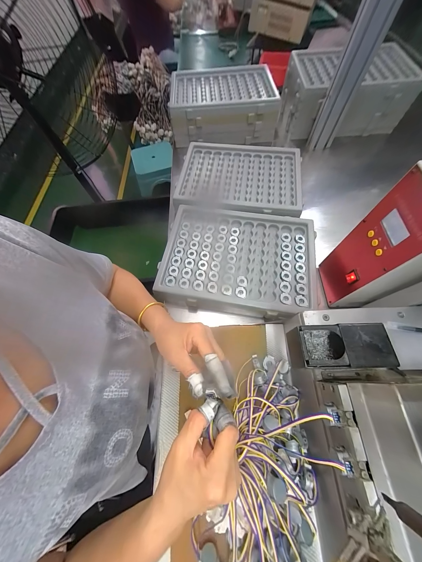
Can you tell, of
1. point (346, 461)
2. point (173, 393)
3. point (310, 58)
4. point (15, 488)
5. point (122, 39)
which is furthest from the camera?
point (122, 39)

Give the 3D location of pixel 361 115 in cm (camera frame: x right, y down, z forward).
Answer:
(56.8, -62.9, 71.8)

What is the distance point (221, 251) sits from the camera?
52.0 cm

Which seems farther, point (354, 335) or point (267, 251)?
point (267, 251)

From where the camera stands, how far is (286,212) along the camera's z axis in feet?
1.850

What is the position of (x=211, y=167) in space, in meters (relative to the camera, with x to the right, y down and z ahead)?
(0.001, -0.403, 0.672)

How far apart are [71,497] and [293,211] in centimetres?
67.7

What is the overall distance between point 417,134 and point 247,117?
2.291 ft

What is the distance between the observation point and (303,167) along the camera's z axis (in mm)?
797

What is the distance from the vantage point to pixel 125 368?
23.6 centimetres

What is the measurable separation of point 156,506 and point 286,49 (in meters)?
1.936

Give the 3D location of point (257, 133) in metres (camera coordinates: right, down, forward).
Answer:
(0.194, -0.609, 0.783)

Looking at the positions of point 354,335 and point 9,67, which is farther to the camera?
point 9,67

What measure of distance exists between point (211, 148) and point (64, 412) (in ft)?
2.667

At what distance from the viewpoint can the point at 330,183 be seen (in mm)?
748

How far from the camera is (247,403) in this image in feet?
1.106

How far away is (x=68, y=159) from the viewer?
88.9 centimetres

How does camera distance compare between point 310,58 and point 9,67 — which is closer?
point 9,67

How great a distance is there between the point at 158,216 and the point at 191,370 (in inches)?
33.19

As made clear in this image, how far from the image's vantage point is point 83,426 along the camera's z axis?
0.187m

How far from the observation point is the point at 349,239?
0.409 m

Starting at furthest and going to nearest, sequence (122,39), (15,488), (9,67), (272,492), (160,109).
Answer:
(122,39), (160,109), (9,67), (272,492), (15,488)

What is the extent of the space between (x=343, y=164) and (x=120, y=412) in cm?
115.2
